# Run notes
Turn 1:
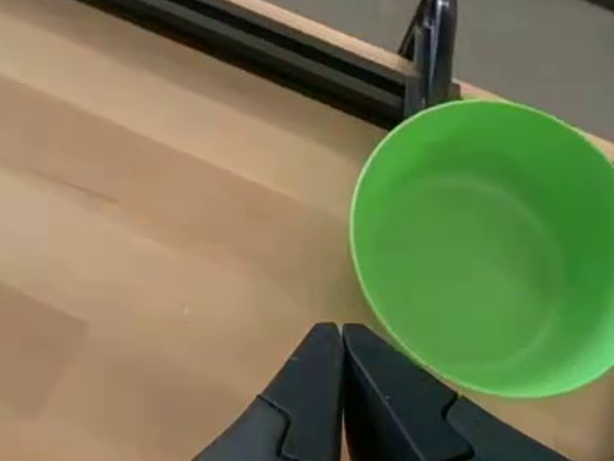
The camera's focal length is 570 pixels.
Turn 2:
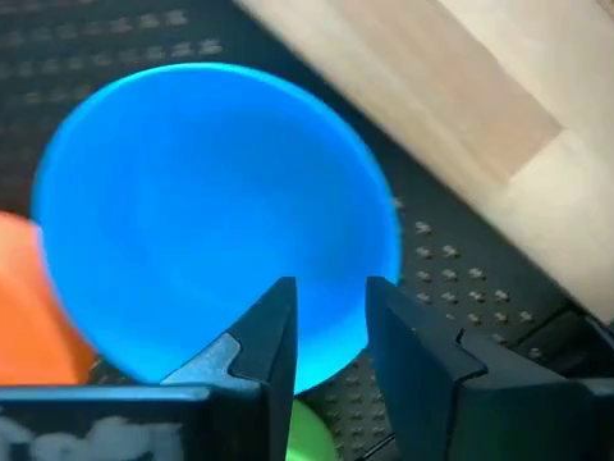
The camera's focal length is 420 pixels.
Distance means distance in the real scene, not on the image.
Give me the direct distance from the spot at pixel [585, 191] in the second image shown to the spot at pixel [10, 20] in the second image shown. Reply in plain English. It comes to 236 mm.
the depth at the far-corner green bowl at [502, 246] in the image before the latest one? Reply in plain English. Looks like 270 mm.
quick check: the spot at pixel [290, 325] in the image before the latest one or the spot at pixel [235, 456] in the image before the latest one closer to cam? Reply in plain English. Going with the spot at pixel [235, 456] in the image before the latest one.
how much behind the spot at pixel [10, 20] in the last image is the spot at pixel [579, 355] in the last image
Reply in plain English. My estimate is 27 mm.
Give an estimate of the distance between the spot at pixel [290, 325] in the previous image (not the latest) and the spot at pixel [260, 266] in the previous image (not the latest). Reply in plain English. The distance is about 30 mm.
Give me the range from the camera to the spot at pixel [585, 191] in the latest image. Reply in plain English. It's about 167 mm away.
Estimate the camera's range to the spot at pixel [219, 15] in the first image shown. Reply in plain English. About 281 mm from the camera.
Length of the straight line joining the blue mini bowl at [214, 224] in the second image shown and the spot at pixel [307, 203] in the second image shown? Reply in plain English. About 41 mm.
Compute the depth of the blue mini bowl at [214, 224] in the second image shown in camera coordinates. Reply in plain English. Its depth is about 171 mm.
